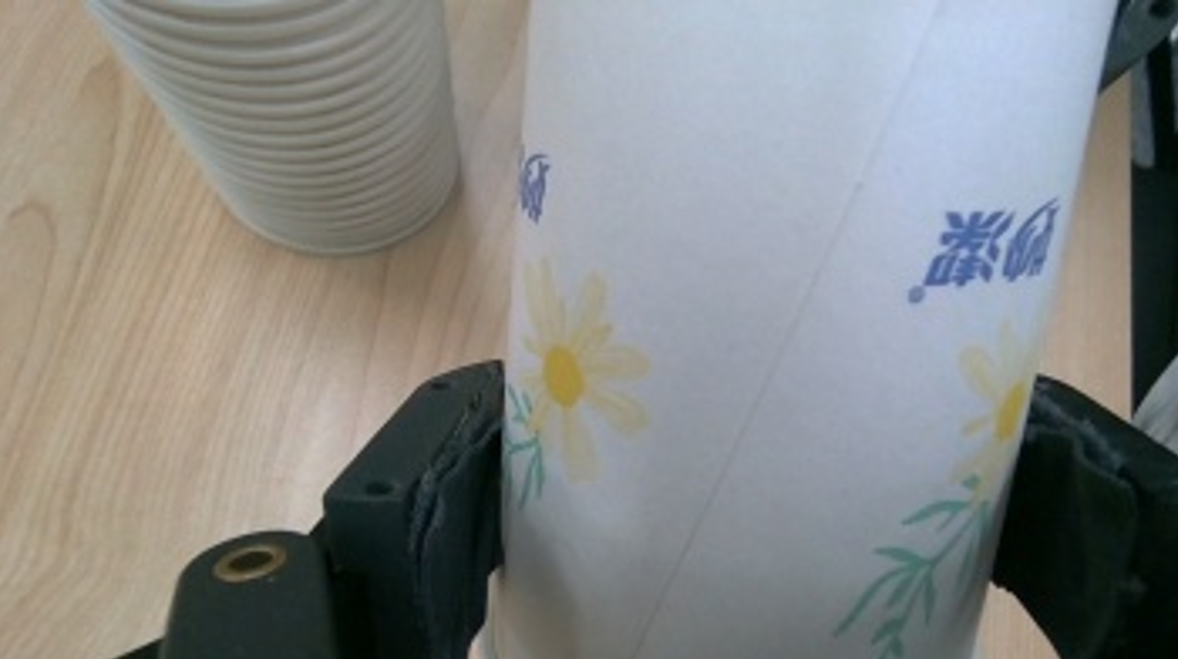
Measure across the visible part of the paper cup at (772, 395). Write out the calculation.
Actual size ~ 5.5 cm
Opposite edges: (508, 377), (1025, 414)
Size in the image = sqrt((1025 - 508)**2 + (414 - 377)**2) = 518 px
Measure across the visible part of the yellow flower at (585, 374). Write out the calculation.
Actual size ~ 2.0 cm
Opposite edges: (585, 280), (585, 479)
Size in the image = 479 - 280 = 199 px
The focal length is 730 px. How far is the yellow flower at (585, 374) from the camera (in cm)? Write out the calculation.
Distance = focal length * actual size / size in the image = 730 * 2.0 / 199 = 7.3 cm
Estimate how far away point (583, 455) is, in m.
0.074
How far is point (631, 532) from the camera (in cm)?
7.4
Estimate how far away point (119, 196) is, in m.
0.210
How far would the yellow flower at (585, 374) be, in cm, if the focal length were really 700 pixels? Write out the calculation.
Distance = focal length * actual size / size in the image = 700 * 2.0 / 199 = 7.0 cm
